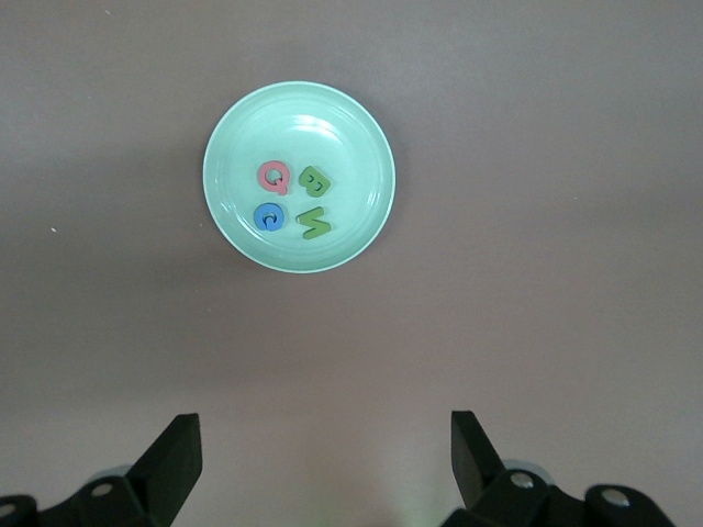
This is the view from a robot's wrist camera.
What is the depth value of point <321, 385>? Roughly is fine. ~55 centimetres
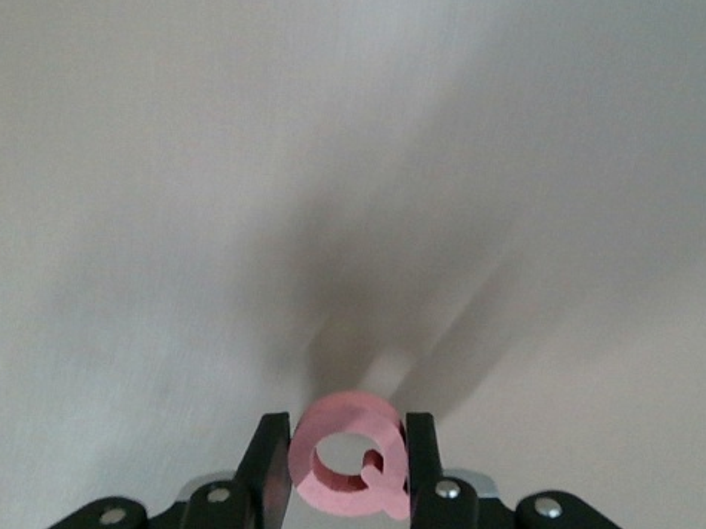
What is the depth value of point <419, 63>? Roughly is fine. ~16 centimetres
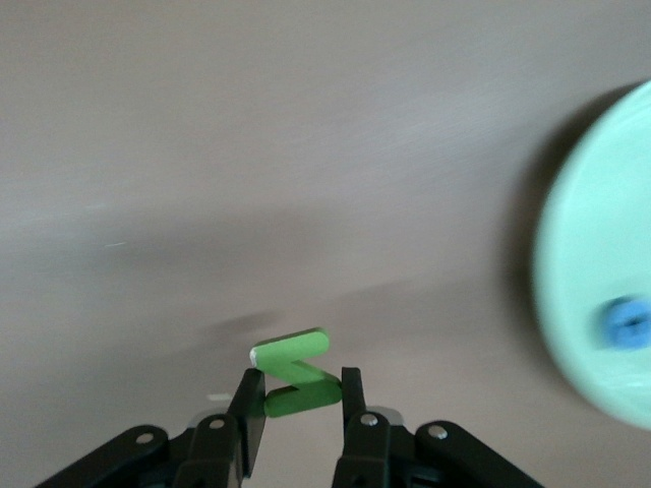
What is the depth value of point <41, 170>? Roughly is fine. ~20 centimetres
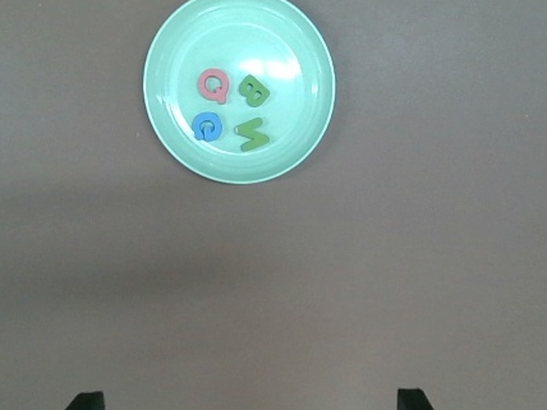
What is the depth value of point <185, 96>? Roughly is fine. ~54 centimetres
